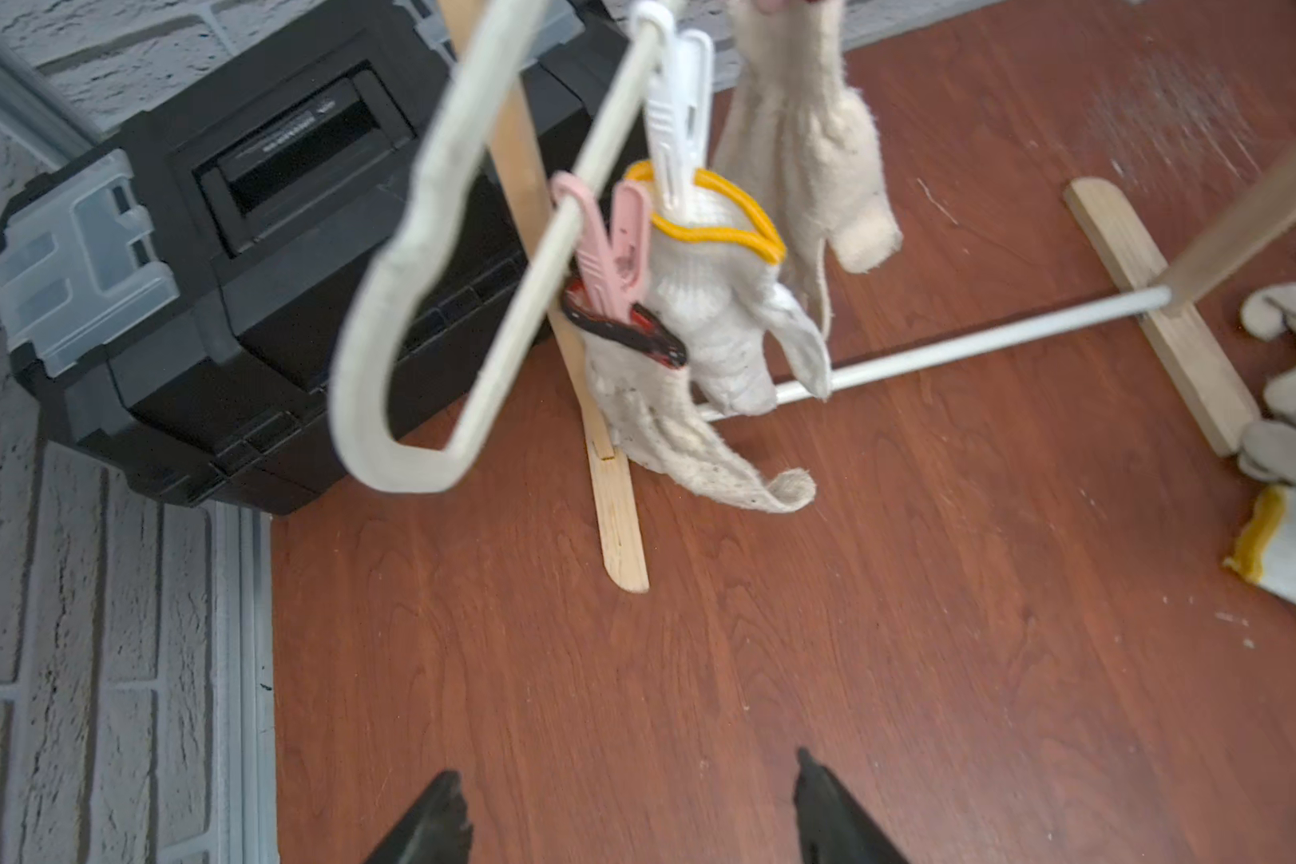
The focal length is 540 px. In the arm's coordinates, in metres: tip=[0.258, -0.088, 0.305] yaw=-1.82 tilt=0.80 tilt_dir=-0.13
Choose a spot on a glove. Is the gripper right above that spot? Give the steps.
Glove: at (800, 152)
Where the gripper would land: (690, 701)
Gap right in the picture ≈ 0.061 m
Gap up in the picture ≈ 0.210 m
Picture right, in the arm's axes = (cos(yaw), sin(yaw)) = (cos(-1.82), sin(-1.82)) = (-0.247, -0.969)
Picture up, in the arm's axes = (-sin(yaw), cos(yaw)) = (0.969, -0.247)
Move = gap right * picture right + gap up * picture up = 0.061 * (-0.247, -0.969) + 0.210 * (0.969, -0.247) = (0.188, -0.111) m
Goal = tip + move = (0.258, -0.088) + (0.188, -0.111) = (0.446, -0.199) m
Length of the move = sqrt(0.188^2 + (-0.111)^2) = 0.218 m
Lined up (within 0.02 m)? 0.218 >= 0.02, so no
